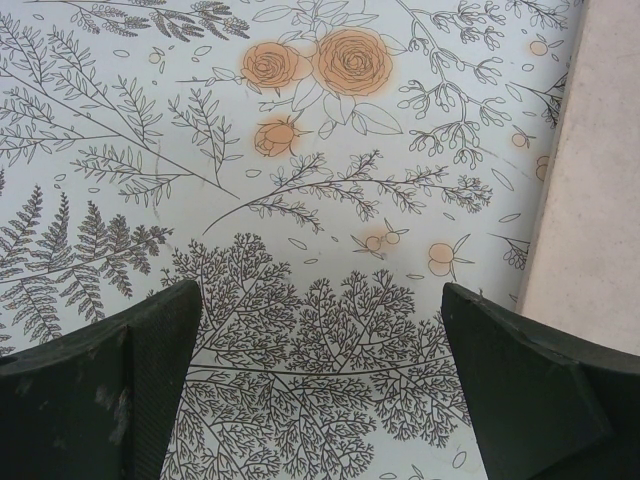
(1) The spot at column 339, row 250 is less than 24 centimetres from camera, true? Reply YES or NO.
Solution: YES
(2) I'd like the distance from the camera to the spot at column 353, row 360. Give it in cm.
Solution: 16.2 centimetres
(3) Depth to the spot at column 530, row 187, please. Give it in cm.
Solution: 18.2 centimetres
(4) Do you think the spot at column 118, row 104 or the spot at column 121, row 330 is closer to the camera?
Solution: the spot at column 121, row 330
